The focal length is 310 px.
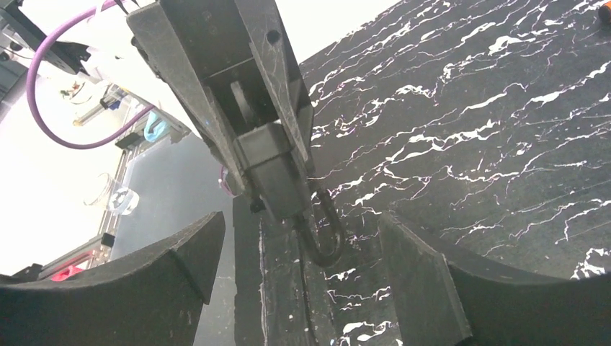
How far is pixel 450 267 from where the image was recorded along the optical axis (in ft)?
0.259

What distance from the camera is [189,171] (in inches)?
29.16

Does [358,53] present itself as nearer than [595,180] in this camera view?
No

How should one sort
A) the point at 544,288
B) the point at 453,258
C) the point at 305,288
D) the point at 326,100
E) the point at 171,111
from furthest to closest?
the point at 326,100 > the point at 171,111 > the point at 305,288 > the point at 453,258 > the point at 544,288

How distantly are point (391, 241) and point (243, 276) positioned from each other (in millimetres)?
415

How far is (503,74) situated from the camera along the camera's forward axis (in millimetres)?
435

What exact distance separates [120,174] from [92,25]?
712 millimetres

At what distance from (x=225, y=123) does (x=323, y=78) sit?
0.509m

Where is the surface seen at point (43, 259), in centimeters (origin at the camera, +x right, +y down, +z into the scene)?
(-77.5, 24.7, 91.2)

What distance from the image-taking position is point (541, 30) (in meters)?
0.440

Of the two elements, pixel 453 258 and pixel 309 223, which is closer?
pixel 453 258

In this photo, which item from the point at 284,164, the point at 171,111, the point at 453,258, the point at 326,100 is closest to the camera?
the point at 453,258

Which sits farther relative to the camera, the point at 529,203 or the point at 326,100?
the point at 326,100

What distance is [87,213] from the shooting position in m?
0.935

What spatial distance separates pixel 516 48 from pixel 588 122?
157 mm

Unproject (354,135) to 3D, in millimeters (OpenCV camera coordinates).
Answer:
(82, -69, 524)

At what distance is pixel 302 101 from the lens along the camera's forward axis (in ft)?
0.734

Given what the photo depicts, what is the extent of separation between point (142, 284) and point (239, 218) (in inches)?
19.35

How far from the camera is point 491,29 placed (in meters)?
0.486

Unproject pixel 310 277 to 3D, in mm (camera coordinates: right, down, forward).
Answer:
(6, 142, 438)

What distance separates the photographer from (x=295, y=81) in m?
0.211

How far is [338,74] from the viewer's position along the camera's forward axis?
2.067 ft

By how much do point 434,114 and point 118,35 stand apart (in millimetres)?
418
